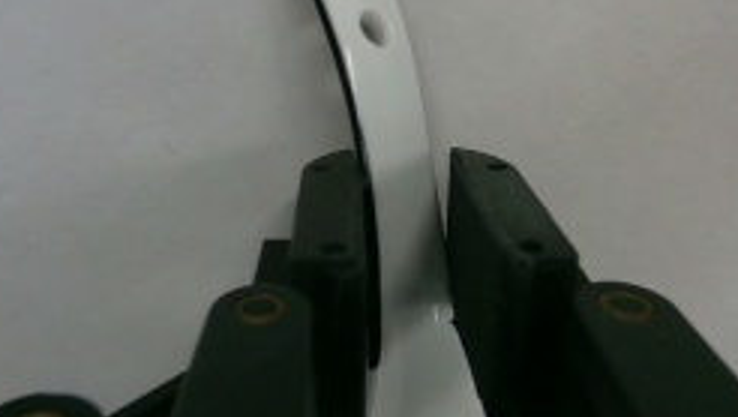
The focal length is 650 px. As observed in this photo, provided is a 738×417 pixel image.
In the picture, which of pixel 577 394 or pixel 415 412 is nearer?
pixel 577 394

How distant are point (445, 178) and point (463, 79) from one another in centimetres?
2.4

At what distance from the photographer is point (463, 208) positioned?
0.285 ft

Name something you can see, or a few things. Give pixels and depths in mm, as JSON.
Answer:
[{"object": "white ceramic spoon", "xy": [391, 100], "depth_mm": 92}]

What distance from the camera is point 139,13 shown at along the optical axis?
0.102 metres

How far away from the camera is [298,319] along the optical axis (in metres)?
0.065

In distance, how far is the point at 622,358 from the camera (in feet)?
0.204

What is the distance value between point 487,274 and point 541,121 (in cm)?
5.2

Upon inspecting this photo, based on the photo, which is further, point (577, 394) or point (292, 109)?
point (292, 109)

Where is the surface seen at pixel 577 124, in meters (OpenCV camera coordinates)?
(0.039, -0.016, 0.123)

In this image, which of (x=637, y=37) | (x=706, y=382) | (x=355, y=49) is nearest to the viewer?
(x=706, y=382)

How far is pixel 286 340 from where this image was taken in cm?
6.3

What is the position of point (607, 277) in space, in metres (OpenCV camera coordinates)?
(0.044, 0.013, 0.124)

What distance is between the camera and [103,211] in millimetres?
101

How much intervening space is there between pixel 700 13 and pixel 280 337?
0.373ft

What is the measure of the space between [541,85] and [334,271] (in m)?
0.069

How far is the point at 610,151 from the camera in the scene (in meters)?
0.124

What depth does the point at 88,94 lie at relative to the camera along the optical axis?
0.100 metres
